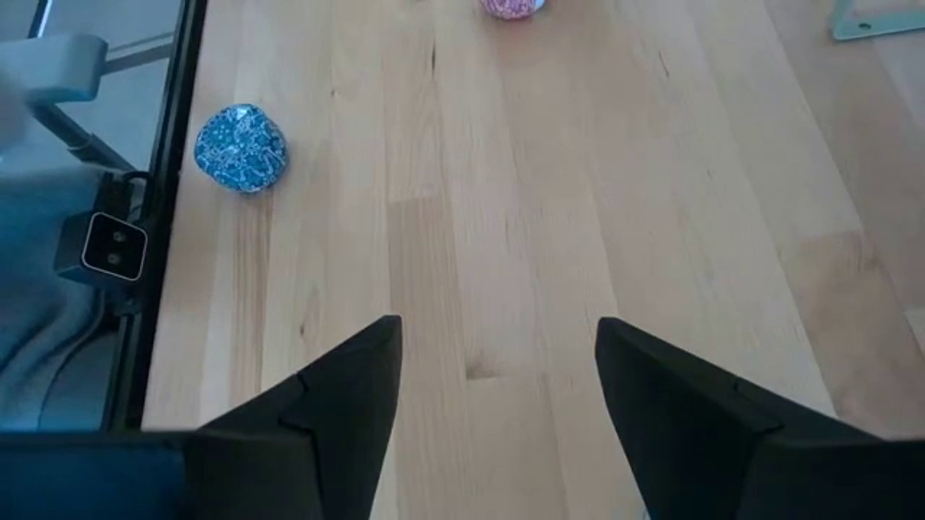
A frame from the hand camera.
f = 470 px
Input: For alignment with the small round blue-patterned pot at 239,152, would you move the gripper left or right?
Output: left
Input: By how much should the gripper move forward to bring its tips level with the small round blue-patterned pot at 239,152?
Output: about 24.3 centimetres
